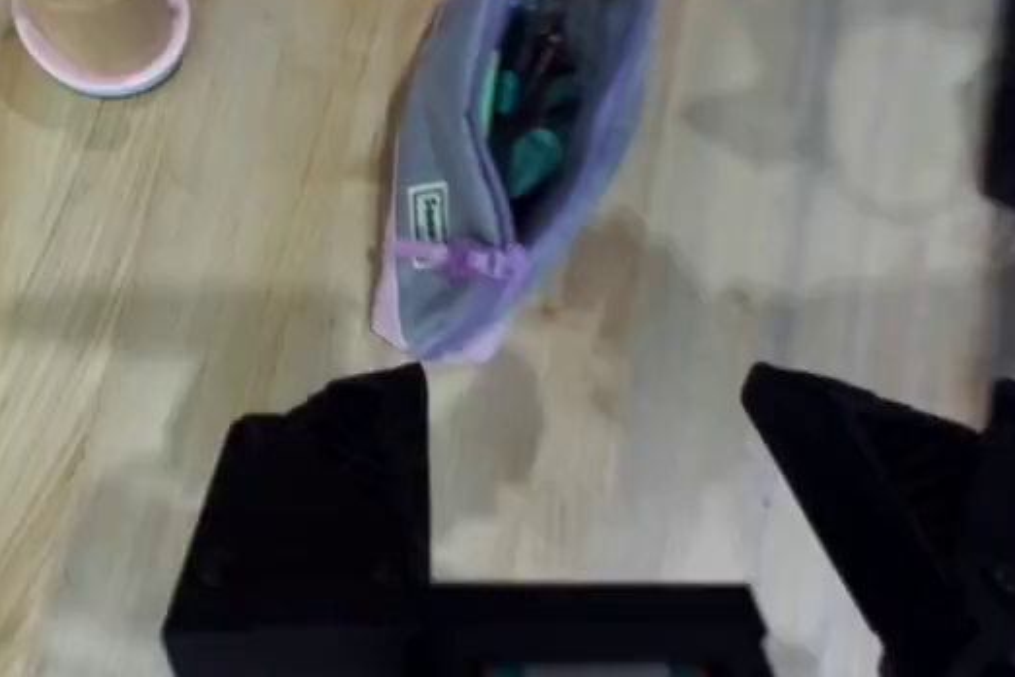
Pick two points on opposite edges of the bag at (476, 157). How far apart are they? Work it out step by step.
True size ≈ 10.6 cm
Endpoints: (395, 143), (610, 181)
Size in pixels = √((610 − 395)² + (181 − 143)²) = 218 px
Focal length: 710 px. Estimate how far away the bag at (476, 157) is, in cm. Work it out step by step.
Distance from the camera = focal length × true size ÷ size in pixels = 710 × 10.6 ÷ 218 = 34.5 cm
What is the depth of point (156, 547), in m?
0.346
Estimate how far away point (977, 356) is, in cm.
48.0
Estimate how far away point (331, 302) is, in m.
0.377
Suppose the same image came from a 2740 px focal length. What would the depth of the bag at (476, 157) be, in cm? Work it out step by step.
Distance from the camera = focal length × true size ÷ size in pixels = 2740 × 10.6 ÷ 218 = 133.2 cm
